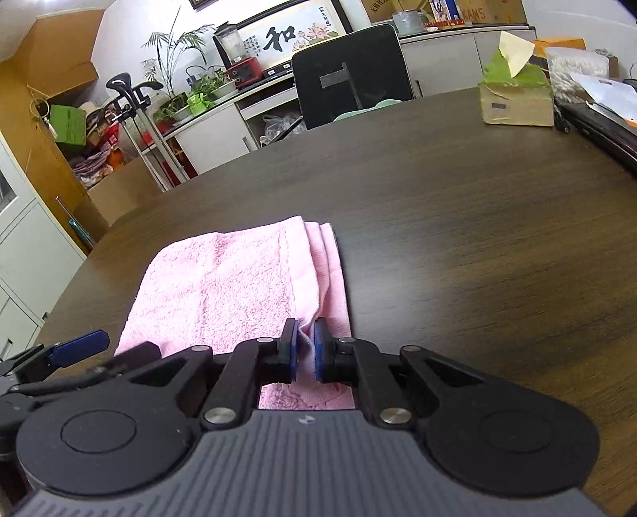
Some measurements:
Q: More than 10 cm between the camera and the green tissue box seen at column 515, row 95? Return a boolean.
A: True
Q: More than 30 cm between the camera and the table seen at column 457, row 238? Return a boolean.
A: False
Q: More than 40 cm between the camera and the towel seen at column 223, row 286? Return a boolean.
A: False
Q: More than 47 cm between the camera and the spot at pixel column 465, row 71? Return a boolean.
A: True
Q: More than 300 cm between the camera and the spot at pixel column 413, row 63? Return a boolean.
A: False
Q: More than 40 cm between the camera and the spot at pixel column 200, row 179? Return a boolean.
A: True
